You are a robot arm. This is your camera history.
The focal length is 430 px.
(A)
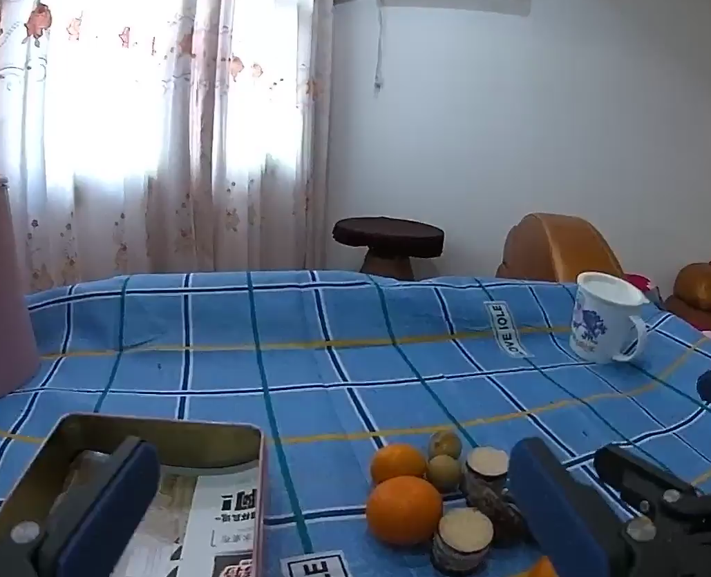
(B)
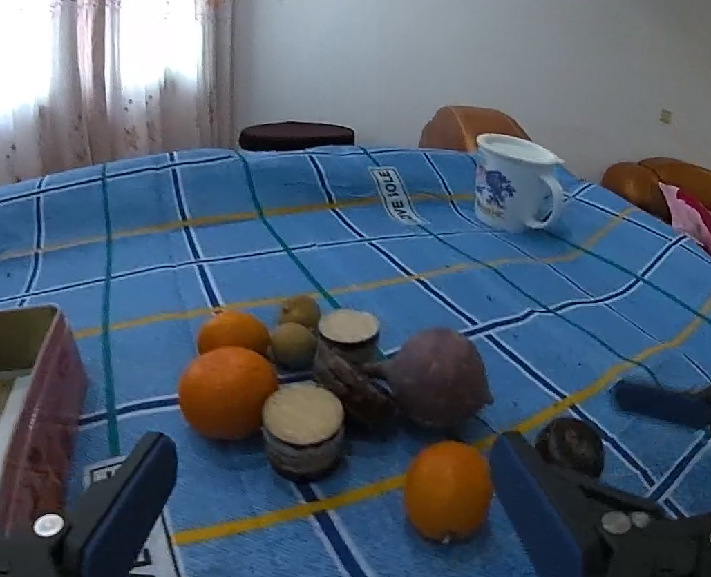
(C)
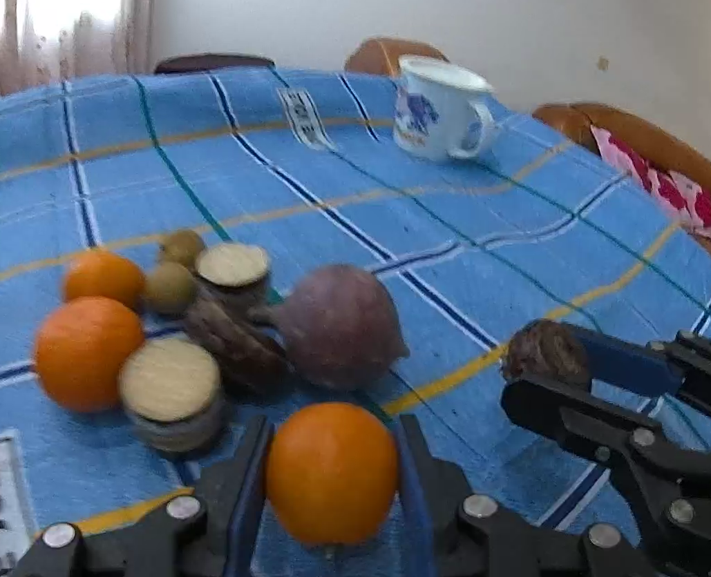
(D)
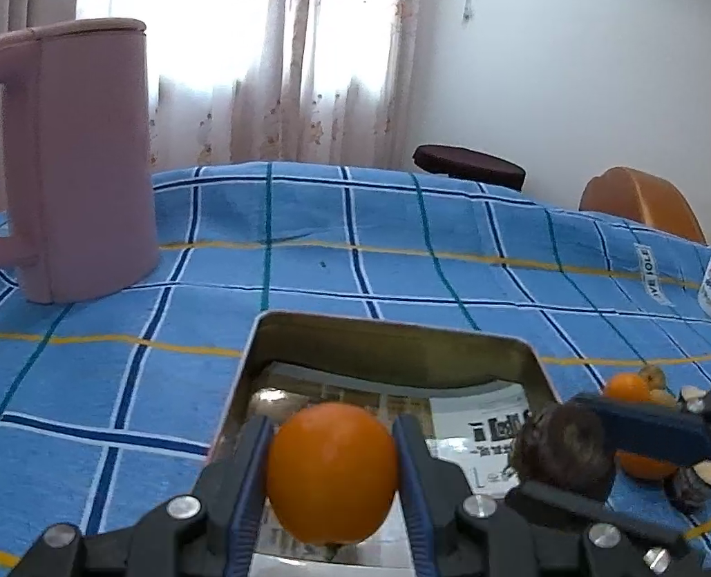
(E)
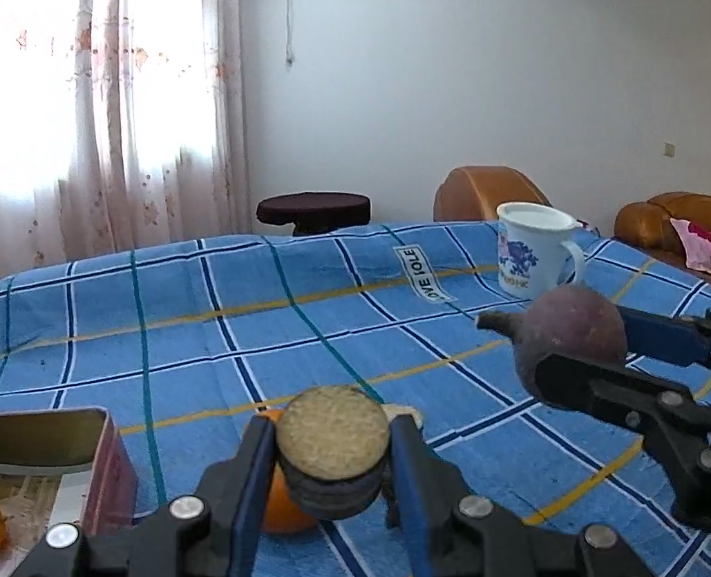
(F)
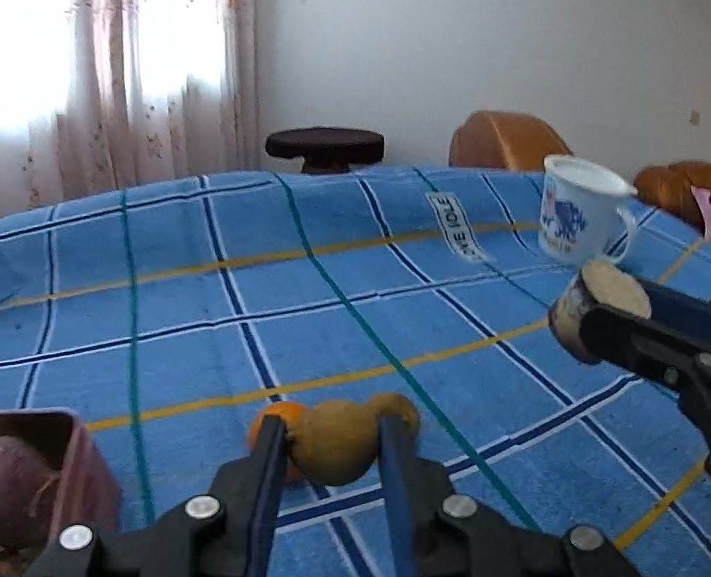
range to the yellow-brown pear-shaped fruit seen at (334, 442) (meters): 0.10
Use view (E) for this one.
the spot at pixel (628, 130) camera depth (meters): 2.21
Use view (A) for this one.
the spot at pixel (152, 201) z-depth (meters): 1.32
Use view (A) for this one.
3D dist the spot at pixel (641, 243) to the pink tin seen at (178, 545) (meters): 2.84
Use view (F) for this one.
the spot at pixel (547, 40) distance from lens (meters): 1.96
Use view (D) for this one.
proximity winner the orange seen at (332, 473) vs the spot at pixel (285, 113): orange seen at (332, 473)
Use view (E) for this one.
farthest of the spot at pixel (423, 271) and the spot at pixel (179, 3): spot at pixel (179, 3)
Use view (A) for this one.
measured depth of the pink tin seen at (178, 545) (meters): 0.20
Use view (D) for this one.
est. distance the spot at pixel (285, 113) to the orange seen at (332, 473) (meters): 1.51
